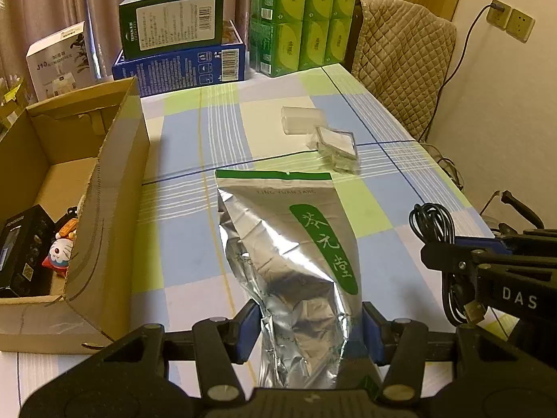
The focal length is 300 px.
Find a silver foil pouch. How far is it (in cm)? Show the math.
Pixel: (284, 227)
Endpoints: (239, 281), (359, 272)
Span in the image = √((359 - 239)² + (281 - 272)²) = 120 px
Physical span ≈ 6.0 cm
Depth = focal length · physical span / span in the image = 300 · 6.0 / 120 = 15.0 cm
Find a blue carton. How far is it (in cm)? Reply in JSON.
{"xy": [213, 63], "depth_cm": 51.7}
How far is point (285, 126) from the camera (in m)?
0.49
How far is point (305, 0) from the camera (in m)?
0.49
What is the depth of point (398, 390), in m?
0.06
